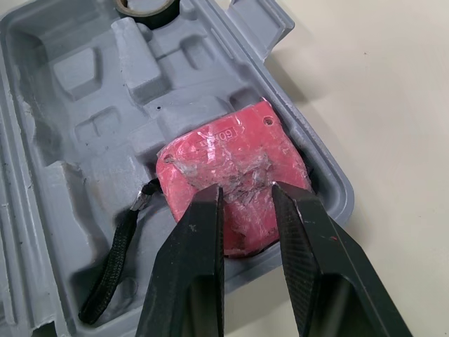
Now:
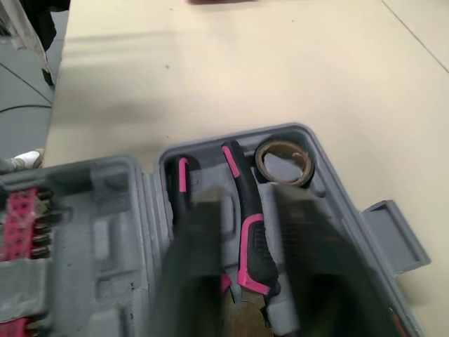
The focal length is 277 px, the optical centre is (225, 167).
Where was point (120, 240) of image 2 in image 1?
out of view
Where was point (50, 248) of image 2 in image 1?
out of view
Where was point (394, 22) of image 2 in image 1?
out of view
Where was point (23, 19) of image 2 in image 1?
out of view
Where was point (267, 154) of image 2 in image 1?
out of view
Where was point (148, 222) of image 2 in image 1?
out of view
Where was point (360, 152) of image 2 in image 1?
out of view
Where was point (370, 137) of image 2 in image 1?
out of view
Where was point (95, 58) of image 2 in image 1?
out of view
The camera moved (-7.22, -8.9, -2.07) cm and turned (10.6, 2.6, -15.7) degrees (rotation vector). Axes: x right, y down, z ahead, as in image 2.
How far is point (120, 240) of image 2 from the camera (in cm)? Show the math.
Match in image 1: out of view, so can't triangulate
Estimated depth ~ 17.0 cm
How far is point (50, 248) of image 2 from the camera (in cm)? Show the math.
Match in image 1: out of view, so can't triangulate
Estimated depth ~ 16.8 cm
